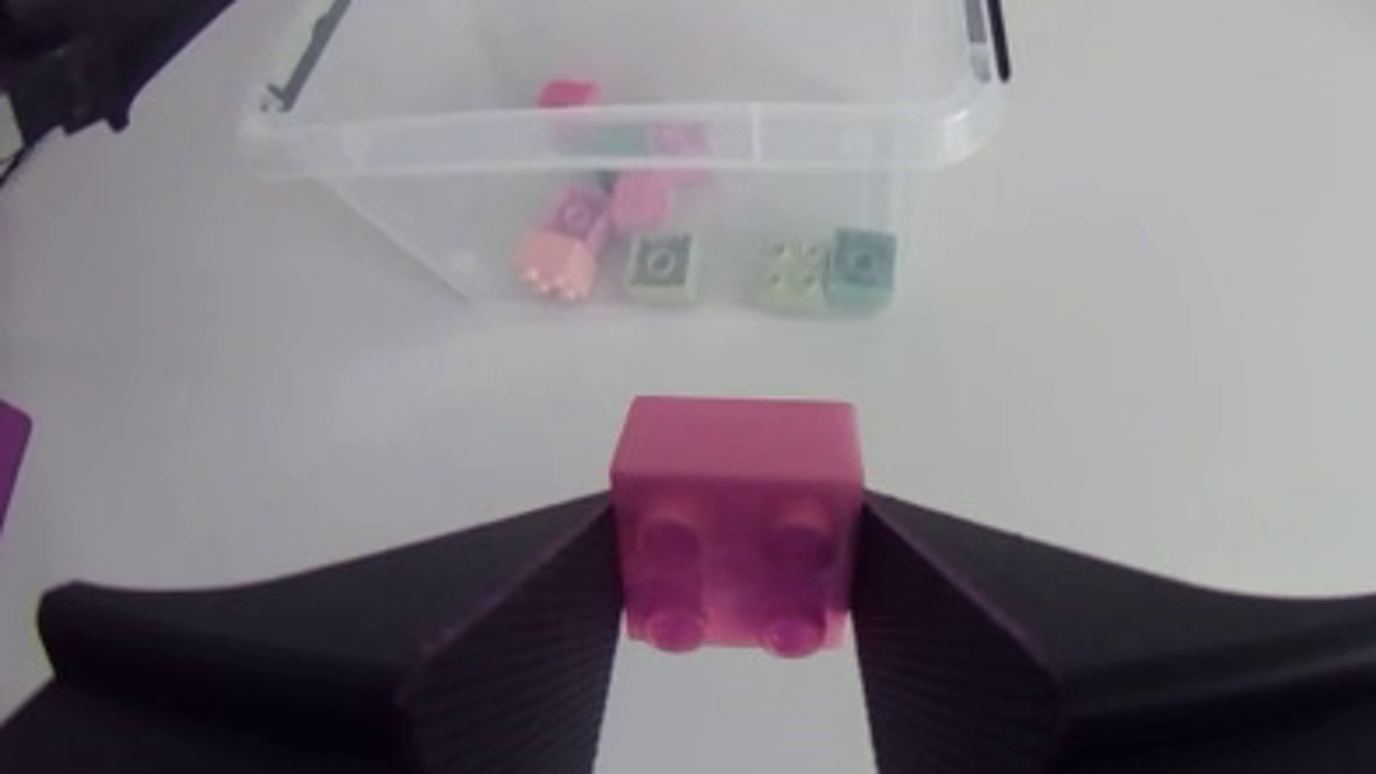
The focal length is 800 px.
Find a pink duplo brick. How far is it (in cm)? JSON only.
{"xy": [733, 467], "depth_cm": 9.3}
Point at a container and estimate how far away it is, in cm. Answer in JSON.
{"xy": [642, 64], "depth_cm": 44.0}
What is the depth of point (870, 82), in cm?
43.3
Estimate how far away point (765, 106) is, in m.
0.227
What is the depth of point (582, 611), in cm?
7.9
